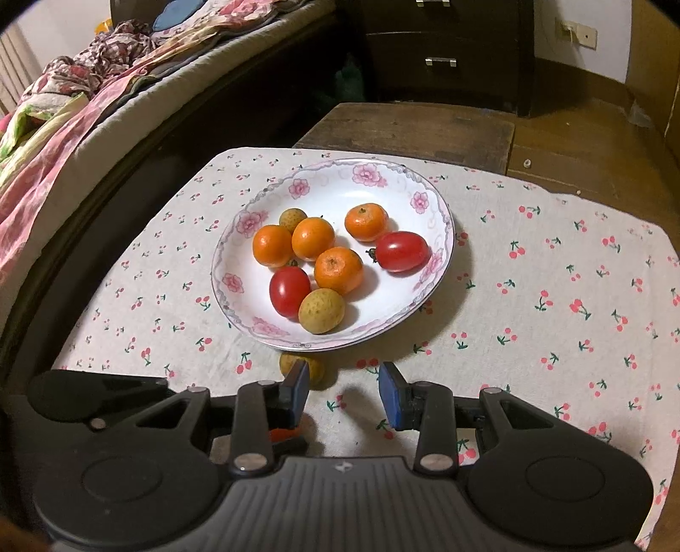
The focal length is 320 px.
(1) Sweeping your eyes across from the right edge, would the dark drawer chest be seen after or before the midpoint?
Solution: before
(2) Suppose a lens blur is added that grows stronger with distance from the camera. Which of the dark drawer chest or the small tan round fruit at <322, 309> would be more blurred?
Solution: the dark drawer chest
(3) If the image were flipped vertically, which would be further left, the small tan round fruit at <322, 309> or the dark drawer chest?
Solution: the small tan round fruit
(4) If this were one lens of a stereo pair, which would show the larger disparity between left and right images: the dark drawer chest or the yellow-brown round fruit at <317, 374>?
Solution: the yellow-brown round fruit
